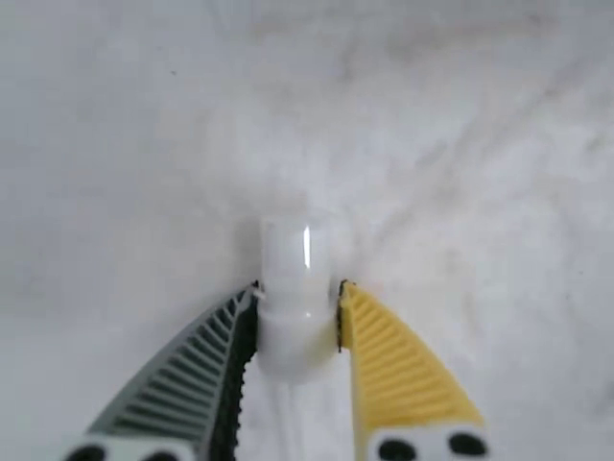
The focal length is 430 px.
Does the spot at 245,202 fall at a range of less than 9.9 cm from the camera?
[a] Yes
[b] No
b

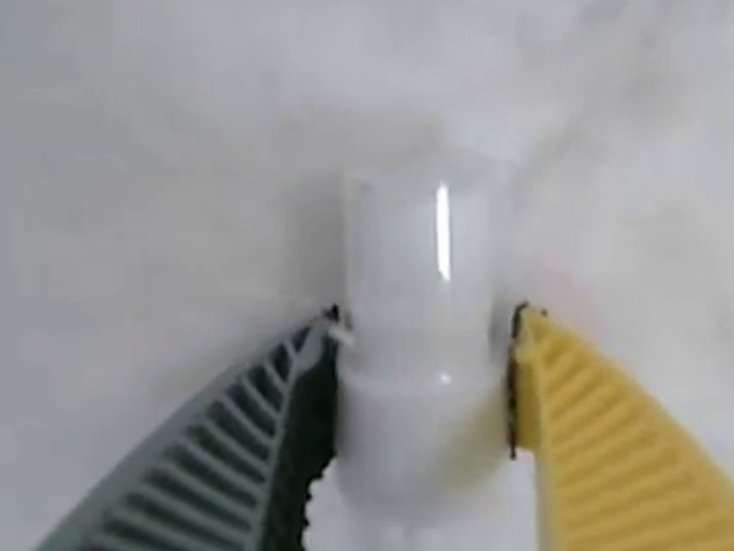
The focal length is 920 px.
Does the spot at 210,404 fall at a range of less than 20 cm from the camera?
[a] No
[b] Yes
b

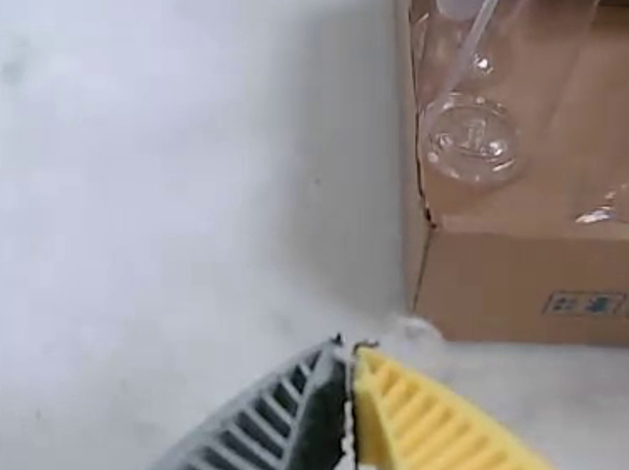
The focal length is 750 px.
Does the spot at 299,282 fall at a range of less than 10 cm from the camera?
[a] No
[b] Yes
a

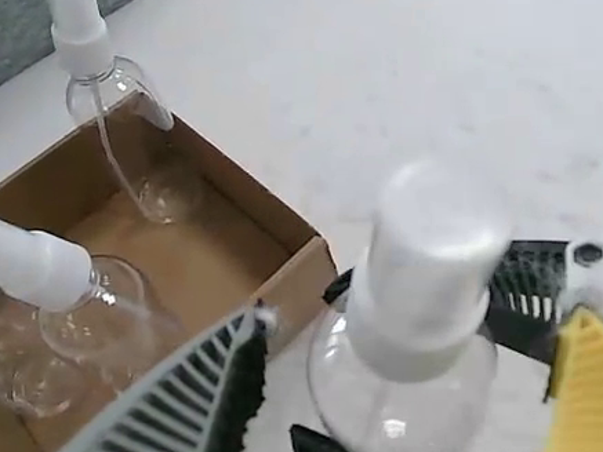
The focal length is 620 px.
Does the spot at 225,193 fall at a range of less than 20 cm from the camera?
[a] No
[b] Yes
a

